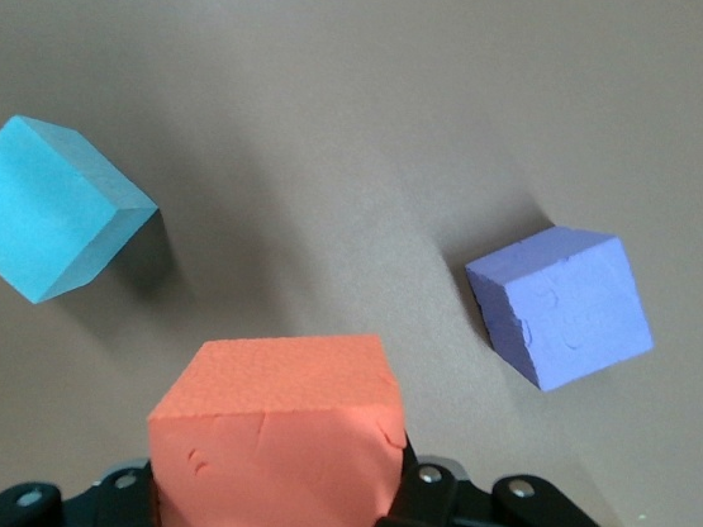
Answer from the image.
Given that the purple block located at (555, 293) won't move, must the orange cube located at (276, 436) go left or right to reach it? right
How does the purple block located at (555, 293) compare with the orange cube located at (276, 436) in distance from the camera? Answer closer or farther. farther
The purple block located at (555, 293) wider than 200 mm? nope
